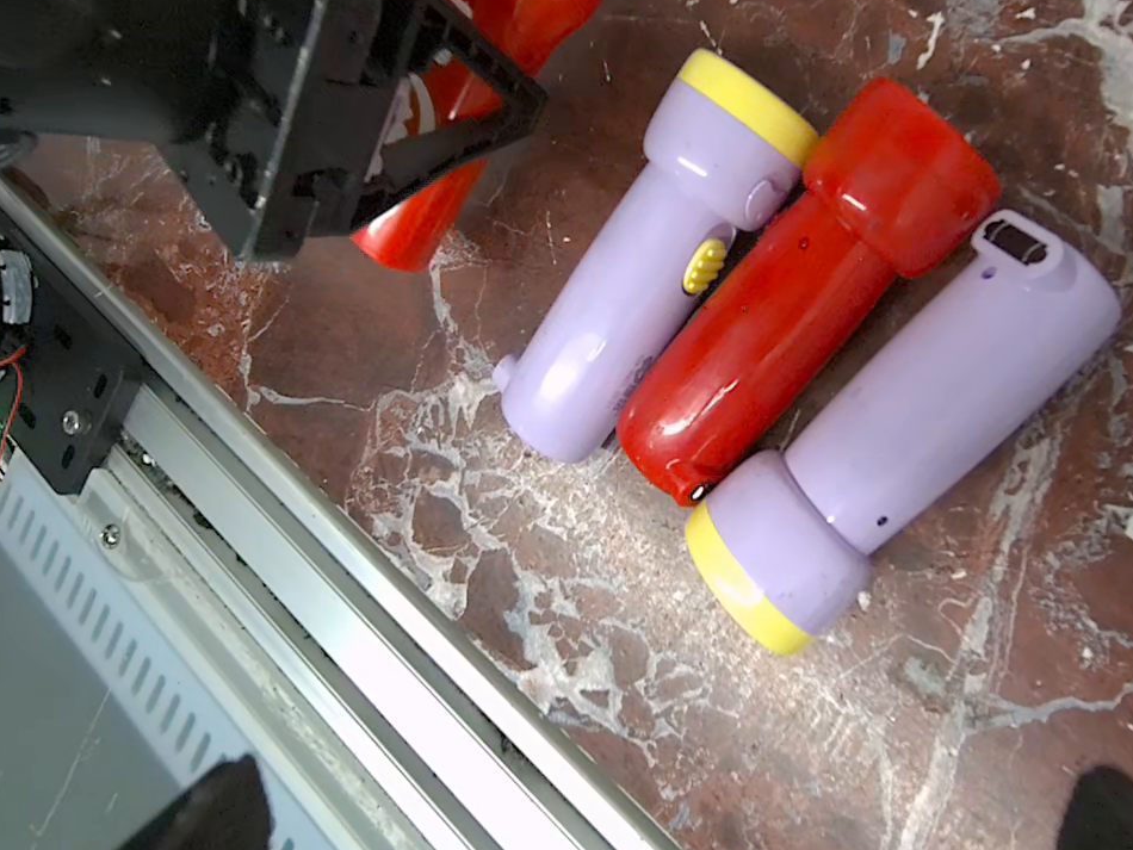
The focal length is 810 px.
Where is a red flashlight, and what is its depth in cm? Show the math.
Position in the image: (902, 188)
Opposite edges: (635, 461), (949, 126)
Span in the image = √((949 - 635)² + (461 - 126)²) = 459 px
Real span ≈ 11.8 cm
Distance from the camera = focal length · real span / span in the image = 810 · 11.8 / 459 = 20.8 cm
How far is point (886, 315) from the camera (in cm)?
24.0
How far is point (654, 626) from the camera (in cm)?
26.2
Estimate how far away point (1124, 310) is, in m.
0.218
